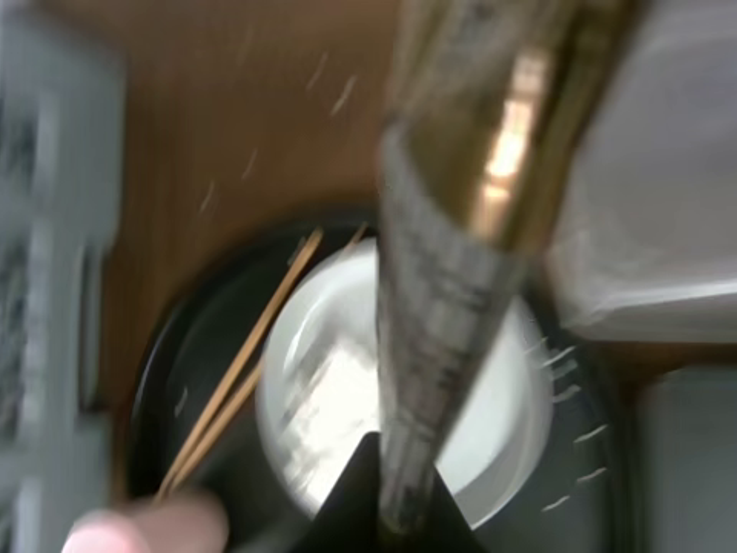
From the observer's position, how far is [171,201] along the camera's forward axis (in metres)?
0.427

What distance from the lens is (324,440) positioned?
0.349 metres

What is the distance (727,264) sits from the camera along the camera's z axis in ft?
0.880

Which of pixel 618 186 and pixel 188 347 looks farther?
pixel 188 347

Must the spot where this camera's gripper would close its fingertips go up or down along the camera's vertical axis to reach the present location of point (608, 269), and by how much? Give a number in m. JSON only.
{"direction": "up", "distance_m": 0.039}

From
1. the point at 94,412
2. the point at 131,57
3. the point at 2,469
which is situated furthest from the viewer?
the point at 131,57

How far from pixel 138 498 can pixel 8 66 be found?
0.336m

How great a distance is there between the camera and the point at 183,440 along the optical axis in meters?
0.397

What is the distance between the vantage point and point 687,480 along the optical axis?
26.4cm

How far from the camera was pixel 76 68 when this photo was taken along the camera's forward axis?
1.356ft

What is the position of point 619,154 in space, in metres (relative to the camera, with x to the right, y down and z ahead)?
(0.152, -0.074, 0.294)

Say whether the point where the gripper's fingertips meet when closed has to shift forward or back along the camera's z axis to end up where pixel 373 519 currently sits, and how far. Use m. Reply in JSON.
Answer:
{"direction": "back", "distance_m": 0.031}

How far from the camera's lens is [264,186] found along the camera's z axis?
1.288 feet

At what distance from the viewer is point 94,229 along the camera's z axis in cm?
42.3

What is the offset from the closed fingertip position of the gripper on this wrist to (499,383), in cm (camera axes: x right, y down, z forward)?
(7.8, 3.2, 21.1)

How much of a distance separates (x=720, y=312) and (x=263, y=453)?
31.2 cm

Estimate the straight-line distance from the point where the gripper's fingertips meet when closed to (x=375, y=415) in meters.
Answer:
0.248

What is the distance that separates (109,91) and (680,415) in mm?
498

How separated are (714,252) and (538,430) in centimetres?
14.2

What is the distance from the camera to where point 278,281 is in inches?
14.75

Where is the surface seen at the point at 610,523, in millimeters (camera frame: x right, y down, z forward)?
(138, 140, 276)

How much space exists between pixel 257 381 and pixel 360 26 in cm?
27.6

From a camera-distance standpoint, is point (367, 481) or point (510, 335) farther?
point (510, 335)

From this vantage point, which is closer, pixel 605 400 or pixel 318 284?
pixel 605 400

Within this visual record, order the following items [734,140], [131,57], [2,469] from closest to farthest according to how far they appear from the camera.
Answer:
[734,140] < [2,469] < [131,57]

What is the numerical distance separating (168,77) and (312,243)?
21.6cm

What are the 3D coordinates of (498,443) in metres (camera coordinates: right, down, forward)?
(0.080, 0.103, 0.304)
